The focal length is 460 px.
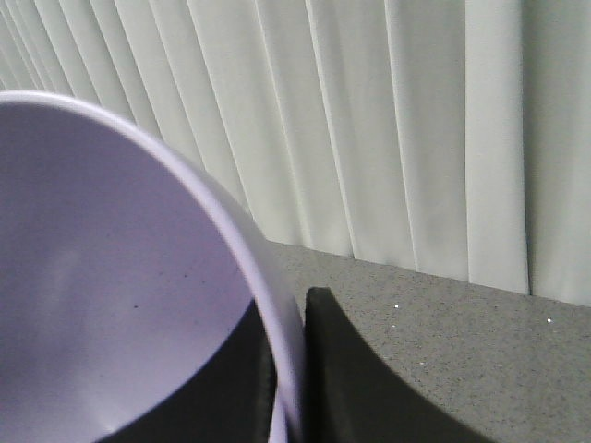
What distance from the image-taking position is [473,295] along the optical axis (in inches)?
29.89

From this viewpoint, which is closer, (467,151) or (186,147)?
(467,151)

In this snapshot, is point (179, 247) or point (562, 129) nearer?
point (179, 247)

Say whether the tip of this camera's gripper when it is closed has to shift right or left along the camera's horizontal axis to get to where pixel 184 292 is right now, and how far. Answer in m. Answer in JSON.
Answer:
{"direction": "left", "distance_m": 0.040}

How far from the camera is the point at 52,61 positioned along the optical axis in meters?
1.201

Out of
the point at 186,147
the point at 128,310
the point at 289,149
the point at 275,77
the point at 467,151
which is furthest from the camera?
the point at 186,147

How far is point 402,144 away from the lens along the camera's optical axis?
2.408 ft

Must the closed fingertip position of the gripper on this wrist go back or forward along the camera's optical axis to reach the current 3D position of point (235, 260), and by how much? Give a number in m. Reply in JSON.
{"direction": "forward", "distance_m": 0.027}

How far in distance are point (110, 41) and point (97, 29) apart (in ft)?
0.135

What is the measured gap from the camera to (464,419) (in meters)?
0.565

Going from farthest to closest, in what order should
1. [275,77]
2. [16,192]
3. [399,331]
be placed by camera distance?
[275,77], [399,331], [16,192]

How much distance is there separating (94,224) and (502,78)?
578 mm

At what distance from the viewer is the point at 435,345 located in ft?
2.237

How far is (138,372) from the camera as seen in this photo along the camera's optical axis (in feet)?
0.569

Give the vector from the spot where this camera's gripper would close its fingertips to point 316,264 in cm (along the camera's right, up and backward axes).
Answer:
(4.4, -9.1, -83.1)

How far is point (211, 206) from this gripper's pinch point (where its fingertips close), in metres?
0.043

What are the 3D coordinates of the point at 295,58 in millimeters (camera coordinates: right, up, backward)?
(0, 254, -785)

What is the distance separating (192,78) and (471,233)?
2.071 feet

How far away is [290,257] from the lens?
0.998 meters

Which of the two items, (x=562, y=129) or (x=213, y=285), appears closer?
(x=213, y=285)

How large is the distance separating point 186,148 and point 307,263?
1.339 ft

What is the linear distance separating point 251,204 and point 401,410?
1.005 meters

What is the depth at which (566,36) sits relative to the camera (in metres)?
0.565

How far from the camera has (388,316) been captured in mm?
762

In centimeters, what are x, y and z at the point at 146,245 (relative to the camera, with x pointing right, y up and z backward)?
(-5.4, -1.4, -16.5)

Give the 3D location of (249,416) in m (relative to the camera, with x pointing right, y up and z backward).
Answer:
(-0.006, -0.029, -0.064)

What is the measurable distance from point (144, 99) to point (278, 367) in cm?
110.2
